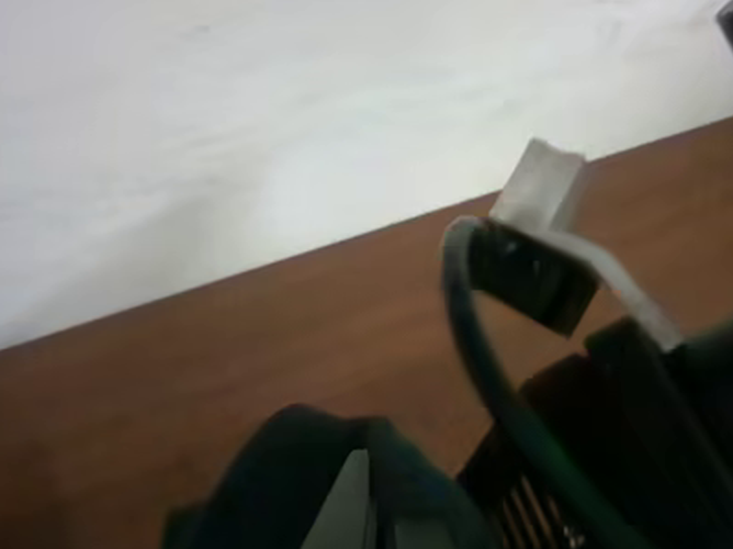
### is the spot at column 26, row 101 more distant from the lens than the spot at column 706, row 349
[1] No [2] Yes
[2] Yes

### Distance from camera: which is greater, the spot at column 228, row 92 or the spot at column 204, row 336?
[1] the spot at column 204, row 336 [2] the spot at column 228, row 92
[1] the spot at column 204, row 336

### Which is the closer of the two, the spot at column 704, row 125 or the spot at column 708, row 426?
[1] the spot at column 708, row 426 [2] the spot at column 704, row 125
[1] the spot at column 708, row 426

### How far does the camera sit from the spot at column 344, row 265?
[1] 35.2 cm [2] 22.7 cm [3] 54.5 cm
[3] 54.5 cm

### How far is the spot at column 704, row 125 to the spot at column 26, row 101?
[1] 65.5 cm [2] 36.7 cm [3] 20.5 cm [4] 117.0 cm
[1] 65.5 cm

